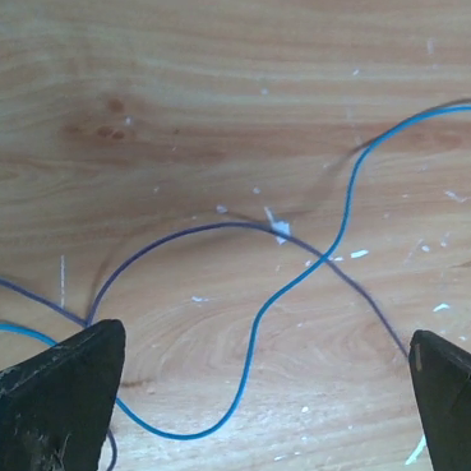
Lining my fingers up with the thin white scratch at (414,458) takes a sideways move of 3 inches to the right.
